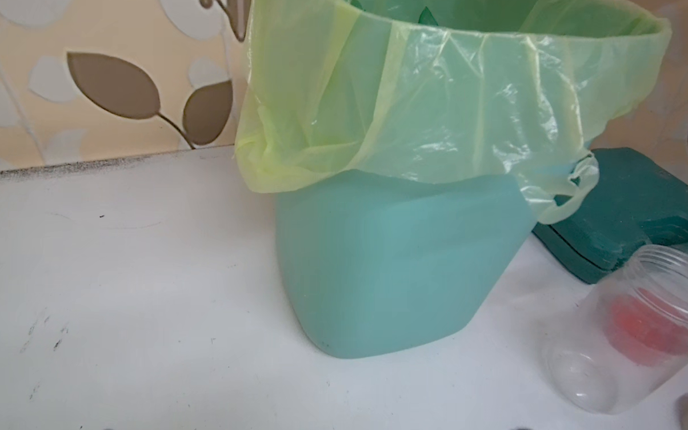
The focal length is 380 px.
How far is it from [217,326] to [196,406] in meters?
0.071

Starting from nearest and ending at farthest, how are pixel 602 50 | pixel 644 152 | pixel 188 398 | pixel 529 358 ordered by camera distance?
pixel 602 50, pixel 188 398, pixel 529 358, pixel 644 152

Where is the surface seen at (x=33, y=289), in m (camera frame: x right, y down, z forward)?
(-0.292, 0.066, 0.336)

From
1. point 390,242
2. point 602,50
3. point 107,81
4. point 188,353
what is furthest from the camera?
point 107,81

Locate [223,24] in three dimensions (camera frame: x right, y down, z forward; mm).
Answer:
(-162, -236, 509)

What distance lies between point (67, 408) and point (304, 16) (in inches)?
11.96

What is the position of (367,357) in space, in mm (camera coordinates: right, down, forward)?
(20, 121, 341)

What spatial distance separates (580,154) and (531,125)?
2.3 cm

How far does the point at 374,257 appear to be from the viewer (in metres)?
0.247

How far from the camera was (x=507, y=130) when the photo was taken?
18.0 cm

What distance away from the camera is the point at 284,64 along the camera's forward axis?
214 mm

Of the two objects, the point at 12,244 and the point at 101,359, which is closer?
the point at 101,359

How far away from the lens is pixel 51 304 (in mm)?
328

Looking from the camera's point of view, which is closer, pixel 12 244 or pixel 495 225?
pixel 495 225

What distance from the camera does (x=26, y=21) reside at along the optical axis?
413mm

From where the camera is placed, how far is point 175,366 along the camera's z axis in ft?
0.998

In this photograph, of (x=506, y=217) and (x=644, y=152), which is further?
(x=644, y=152)

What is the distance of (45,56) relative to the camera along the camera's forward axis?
437 mm

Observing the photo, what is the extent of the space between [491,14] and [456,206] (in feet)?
0.667

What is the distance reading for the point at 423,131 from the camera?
177 mm

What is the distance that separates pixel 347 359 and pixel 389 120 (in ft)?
0.740

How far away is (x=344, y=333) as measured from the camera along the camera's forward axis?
1.008 feet

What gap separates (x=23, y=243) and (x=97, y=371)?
0.596ft
